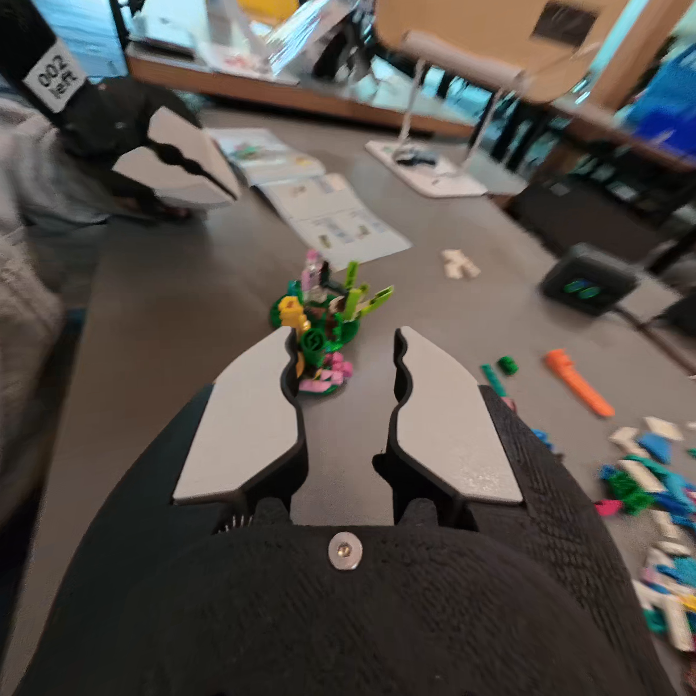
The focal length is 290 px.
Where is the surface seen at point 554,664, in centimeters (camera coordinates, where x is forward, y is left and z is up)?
(3.9, -2.7, -4.2)

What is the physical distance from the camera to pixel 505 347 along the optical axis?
299 millimetres

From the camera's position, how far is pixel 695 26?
2.662 m

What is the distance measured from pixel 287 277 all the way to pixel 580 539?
28.5 cm

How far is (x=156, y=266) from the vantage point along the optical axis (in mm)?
269

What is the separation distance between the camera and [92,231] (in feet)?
1.014

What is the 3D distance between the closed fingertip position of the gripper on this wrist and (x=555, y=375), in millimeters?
255

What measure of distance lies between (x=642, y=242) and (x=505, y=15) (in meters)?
0.390

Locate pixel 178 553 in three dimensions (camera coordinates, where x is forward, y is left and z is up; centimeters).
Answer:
(5.3, 3.1, -3.7)

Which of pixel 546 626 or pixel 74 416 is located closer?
pixel 546 626

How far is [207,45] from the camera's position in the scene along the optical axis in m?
0.611

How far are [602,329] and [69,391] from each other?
52.1cm

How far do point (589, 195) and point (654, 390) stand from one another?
39.3cm

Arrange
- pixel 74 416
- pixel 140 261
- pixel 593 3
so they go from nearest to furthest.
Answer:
pixel 74 416 → pixel 140 261 → pixel 593 3

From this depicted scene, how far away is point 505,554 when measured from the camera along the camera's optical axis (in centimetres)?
5.0

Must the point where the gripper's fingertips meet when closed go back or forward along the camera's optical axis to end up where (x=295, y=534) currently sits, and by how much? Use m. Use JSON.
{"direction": "back", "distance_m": 0.093}

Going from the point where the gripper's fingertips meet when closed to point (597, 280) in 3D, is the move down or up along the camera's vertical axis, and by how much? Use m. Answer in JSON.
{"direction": "up", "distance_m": 0.069}

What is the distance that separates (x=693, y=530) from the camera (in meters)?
0.214

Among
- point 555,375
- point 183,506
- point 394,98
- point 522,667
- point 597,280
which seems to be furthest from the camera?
point 394,98

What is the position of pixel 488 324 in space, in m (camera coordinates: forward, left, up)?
(0.317, -0.153, 0.025)

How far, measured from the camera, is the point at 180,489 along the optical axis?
0.207 feet

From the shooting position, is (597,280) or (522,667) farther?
(597,280)

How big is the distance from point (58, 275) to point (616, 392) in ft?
1.706

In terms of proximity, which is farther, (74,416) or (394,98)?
(394,98)

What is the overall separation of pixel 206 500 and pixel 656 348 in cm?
50.2

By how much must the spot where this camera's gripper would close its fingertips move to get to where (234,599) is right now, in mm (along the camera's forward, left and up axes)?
(-100, 17, -46)

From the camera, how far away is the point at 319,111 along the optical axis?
2.010 feet
